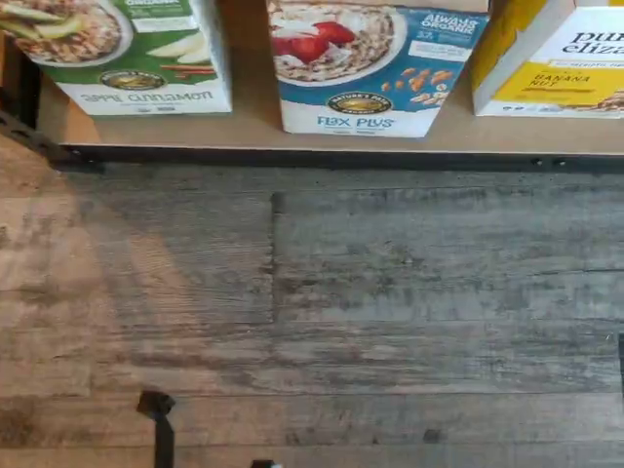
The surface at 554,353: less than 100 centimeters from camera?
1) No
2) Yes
2) Yes
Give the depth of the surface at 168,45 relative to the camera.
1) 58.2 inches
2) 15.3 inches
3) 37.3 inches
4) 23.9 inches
2) 15.3 inches
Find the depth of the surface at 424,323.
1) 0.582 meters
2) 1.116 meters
1) 0.582 meters
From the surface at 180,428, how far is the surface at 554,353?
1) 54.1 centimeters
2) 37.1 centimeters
2) 37.1 centimeters
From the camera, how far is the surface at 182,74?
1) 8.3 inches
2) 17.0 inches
2) 17.0 inches
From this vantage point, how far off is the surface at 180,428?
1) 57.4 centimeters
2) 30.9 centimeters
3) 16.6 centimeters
1) 57.4 centimeters
